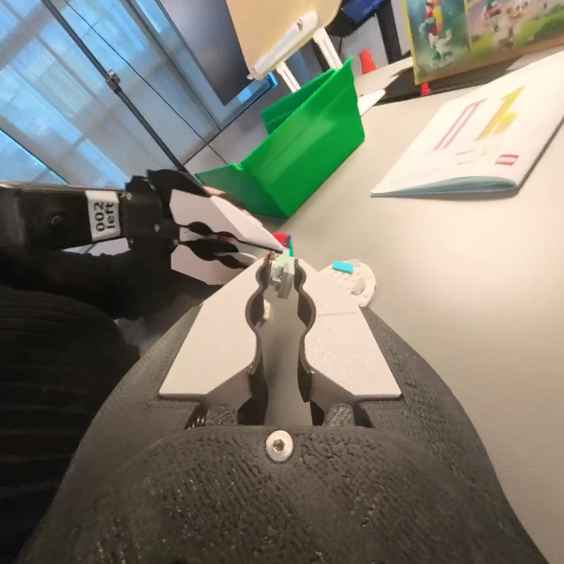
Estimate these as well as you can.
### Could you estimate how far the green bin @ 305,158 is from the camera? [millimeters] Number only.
329

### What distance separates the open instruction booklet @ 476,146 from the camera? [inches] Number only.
8.1

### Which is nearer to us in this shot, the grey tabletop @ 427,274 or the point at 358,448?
point at 358,448

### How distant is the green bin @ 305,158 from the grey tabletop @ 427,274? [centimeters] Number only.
24.1

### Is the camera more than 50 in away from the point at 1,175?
yes

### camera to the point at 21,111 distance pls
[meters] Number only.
2.045

